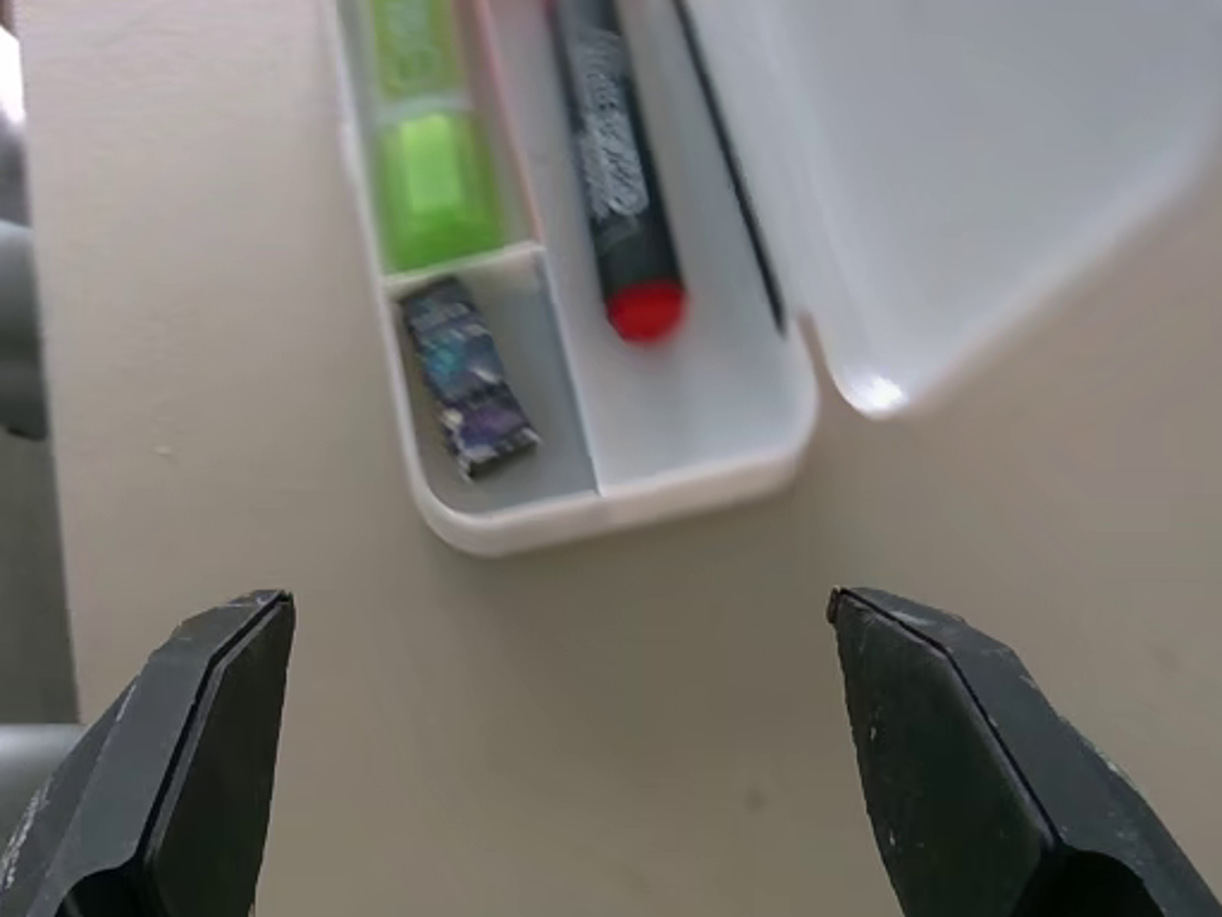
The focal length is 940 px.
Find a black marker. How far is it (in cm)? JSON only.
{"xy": [638, 278], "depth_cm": 20.2}
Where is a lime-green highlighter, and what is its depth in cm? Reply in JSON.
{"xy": [437, 194], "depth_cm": 21.8}
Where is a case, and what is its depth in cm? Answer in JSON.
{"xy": [946, 158], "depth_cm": 15.9}
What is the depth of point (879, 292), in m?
0.177
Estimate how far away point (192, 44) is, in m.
0.258
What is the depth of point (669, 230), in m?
0.208
